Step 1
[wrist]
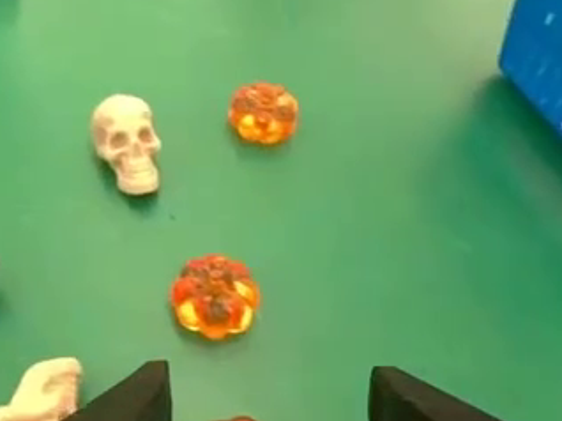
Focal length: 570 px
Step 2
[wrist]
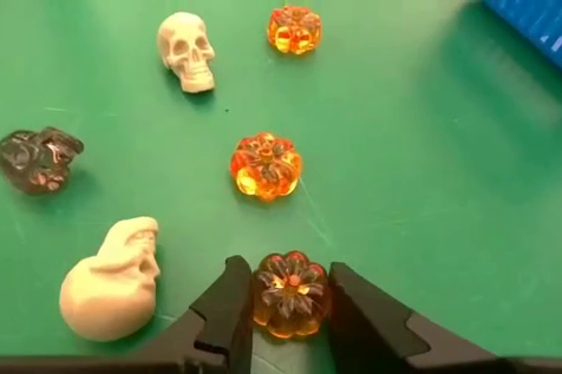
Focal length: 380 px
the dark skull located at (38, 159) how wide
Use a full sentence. The span of the dark skull located at (38, 159) from edge to edge is 0.021 m.
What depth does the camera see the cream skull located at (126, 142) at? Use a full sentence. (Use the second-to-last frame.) The depth at the cream skull located at (126, 142) is 0.174 m.
